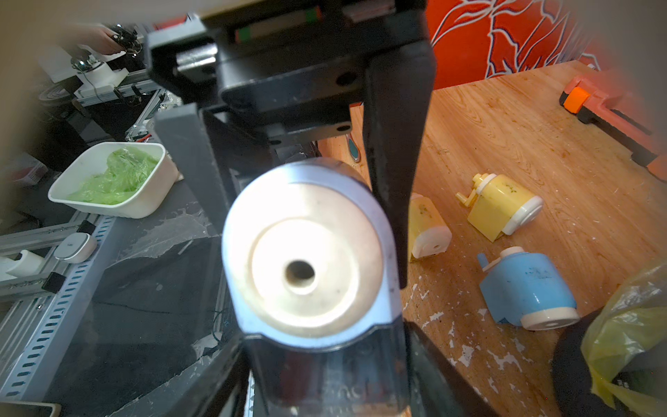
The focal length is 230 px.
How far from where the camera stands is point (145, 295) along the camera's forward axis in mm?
394

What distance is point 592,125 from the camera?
0.473 metres

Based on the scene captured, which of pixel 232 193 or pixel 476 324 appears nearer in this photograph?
pixel 232 193

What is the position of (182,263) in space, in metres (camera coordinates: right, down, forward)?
(-0.259, 0.100, 0.419)

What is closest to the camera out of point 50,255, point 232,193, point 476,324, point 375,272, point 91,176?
point 375,272

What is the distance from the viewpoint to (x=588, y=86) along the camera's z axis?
1.526ft

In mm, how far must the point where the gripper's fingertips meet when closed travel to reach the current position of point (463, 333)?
288

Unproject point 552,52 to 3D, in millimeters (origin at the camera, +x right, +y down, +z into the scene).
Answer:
(641, -398, 659)

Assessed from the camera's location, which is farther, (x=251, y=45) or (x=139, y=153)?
(x=139, y=153)

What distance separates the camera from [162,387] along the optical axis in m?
0.310

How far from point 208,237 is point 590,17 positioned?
3.431 ft

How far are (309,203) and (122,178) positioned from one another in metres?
0.619

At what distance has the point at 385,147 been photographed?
0.079 metres

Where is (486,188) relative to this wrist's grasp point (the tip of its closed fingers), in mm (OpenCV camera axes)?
(228, -70, 238)

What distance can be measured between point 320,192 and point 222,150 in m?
0.046

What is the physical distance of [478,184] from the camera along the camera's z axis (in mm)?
347

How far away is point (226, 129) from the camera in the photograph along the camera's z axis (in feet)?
0.298

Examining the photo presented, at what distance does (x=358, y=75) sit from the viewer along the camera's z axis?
0.079 metres

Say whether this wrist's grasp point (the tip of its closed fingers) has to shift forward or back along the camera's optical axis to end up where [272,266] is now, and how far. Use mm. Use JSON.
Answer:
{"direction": "back", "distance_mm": 30}

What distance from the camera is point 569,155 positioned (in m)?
0.440

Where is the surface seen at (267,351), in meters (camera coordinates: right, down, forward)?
(-0.019, 0.046, 0.077)

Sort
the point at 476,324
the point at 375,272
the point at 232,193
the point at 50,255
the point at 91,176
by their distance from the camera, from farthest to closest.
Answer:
the point at 91,176 > the point at 50,255 > the point at 476,324 > the point at 232,193 > the point at 375,272

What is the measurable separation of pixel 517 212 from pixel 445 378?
324 millimetres

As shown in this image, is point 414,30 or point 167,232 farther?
point 167,232

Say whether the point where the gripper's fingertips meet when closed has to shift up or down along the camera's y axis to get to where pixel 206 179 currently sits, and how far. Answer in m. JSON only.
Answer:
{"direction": "up", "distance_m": 0.059}

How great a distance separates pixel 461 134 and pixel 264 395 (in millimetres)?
577

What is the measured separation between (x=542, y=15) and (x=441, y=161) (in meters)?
0.493
